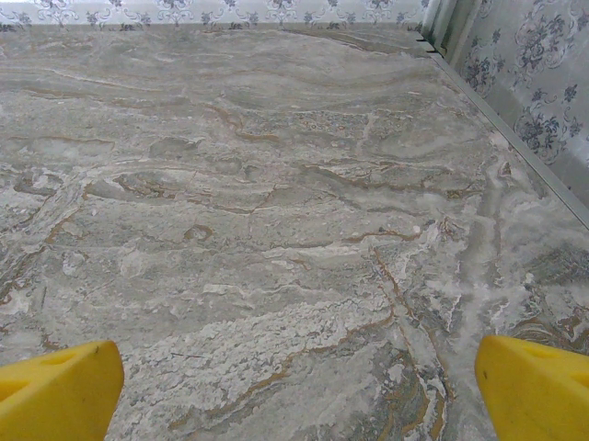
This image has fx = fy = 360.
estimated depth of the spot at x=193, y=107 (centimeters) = 27.4
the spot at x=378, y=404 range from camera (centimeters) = 14.7
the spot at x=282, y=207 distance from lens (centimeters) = 21.3
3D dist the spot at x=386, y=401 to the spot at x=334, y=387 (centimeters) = 2.2
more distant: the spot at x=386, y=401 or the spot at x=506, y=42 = spot at x=506, y=42
